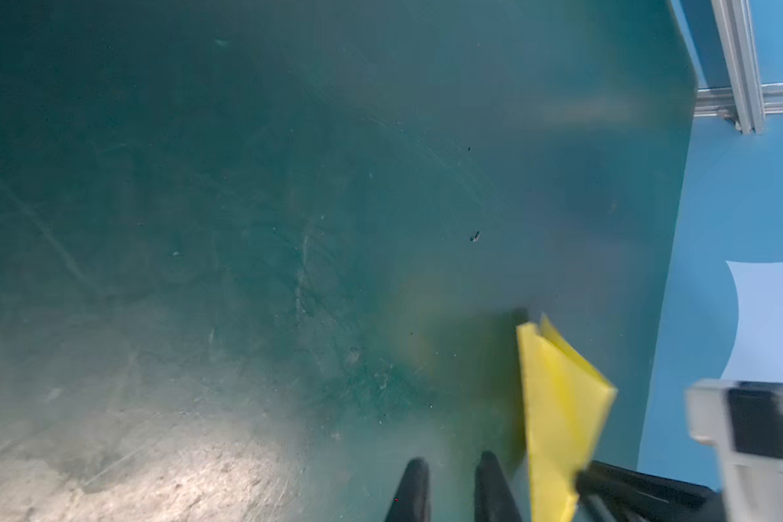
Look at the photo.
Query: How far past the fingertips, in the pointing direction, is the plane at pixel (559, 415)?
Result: ~17.6 cm.
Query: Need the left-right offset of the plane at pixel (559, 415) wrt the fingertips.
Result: Right 8.6 cm.
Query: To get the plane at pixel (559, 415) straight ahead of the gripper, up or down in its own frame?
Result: Down.
